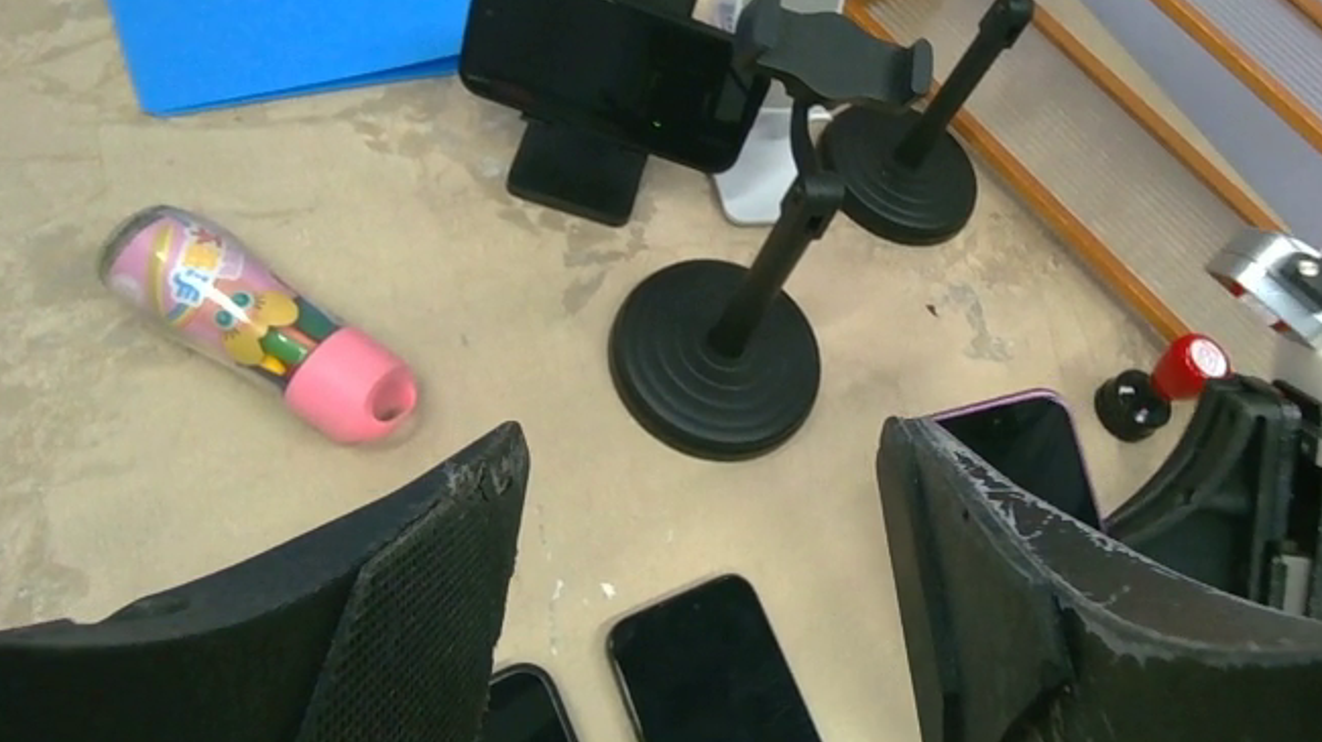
Which direction, right or left, should a viewer glance to move from the black phone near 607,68 over to the pink bottle near 182,271 in this picture? left
After a left-right flip of the image, is the black phone to the left or right of the pink bottle near 182,271? left
Treating the picture as a map oriented with south at the top, which is further south: the black phone or the pink bottle near 182,271? the black phone
Scanning the photo bottom row first and moving up, which gets encountered later, the black phone or the pink bottle near 182,271? the black phone
